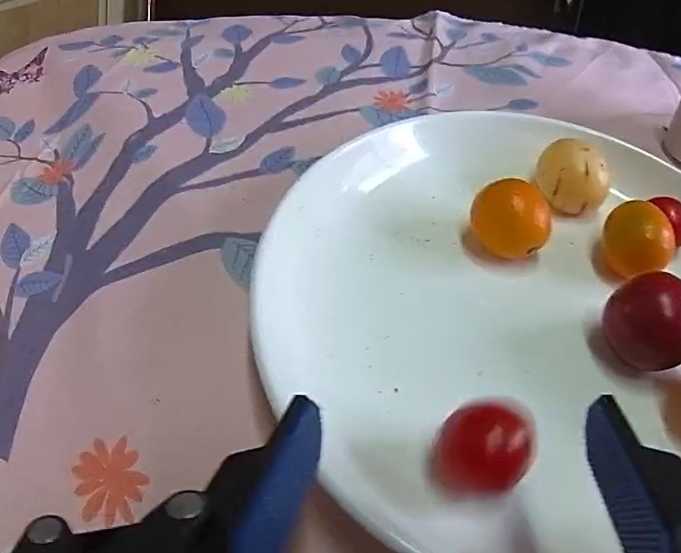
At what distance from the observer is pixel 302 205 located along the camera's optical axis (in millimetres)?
211

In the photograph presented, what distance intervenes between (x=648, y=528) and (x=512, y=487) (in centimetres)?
7.8

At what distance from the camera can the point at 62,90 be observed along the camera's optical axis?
353 mm

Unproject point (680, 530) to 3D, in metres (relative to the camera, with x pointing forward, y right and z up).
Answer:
(0.060, 0.051, -0.041)

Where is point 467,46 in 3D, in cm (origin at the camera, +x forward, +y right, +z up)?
(41.1, 10.5, 20.4)

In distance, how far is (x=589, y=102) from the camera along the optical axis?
14.10 inches

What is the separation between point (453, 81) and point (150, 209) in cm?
24.0

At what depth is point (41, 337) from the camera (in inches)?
7.95

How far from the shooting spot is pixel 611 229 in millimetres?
215

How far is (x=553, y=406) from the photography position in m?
0.177

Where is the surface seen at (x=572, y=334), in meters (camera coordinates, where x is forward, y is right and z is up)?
(0.200, 0.097, -0.025)

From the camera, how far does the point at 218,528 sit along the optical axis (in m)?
0.076

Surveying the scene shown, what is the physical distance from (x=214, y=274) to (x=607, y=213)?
0.208 m

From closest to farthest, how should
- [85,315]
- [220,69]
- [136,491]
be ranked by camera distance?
[136,491]
[85,315]
[220,69]

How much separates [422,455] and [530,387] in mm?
52

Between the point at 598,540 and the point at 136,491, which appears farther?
the point at 136,491

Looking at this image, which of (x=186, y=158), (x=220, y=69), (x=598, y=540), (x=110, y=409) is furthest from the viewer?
(x=220, y=69)

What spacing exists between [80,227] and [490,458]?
22.8 centimetres

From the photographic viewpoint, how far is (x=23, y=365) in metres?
0.192

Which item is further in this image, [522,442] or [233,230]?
[233,230]

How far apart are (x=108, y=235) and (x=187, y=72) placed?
0.575 feet

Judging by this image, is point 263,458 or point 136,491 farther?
point 136,491

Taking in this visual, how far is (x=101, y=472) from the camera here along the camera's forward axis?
0.163 metres
